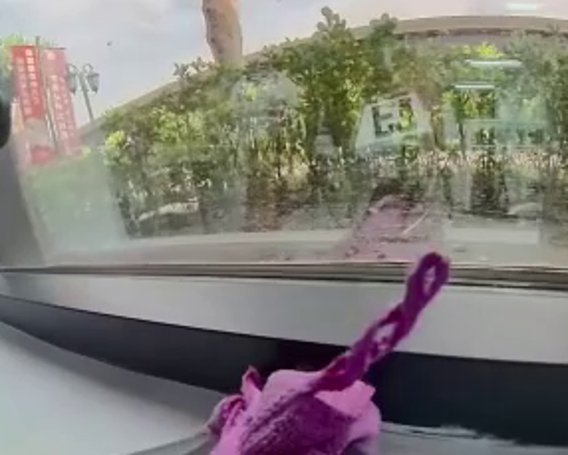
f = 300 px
Q: The point at 66,185 or the point at 110,34, which one's closer?
A: The point at 110,34
Q: How far away does the point at 10,316 sit from the point where this was shot? Use inches.
A: ~11.7 in
Q: Guess how far the point at 142,428 is from the lens. Use inches.
A: ~5.9 in
Q: Would the point at 179,297 be farther from the viewpoint than the point at 18,306?
A: No
Q: Checking: how far is the point at 136,76 from my camera right now? Use inches.
A: ~9.6 in
